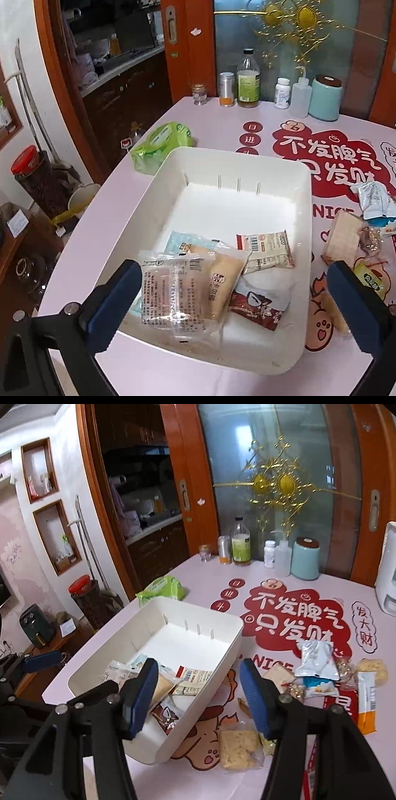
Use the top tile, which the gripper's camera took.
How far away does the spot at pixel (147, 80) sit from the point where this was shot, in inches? 66.8 in
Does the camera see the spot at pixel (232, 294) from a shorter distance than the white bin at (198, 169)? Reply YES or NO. YES
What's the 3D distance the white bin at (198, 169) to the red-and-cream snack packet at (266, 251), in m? 0.198 m
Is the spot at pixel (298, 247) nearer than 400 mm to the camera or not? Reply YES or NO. YES
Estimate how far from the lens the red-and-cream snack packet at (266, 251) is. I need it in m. 0.313 m
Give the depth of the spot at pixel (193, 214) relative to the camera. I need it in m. 0.398 m
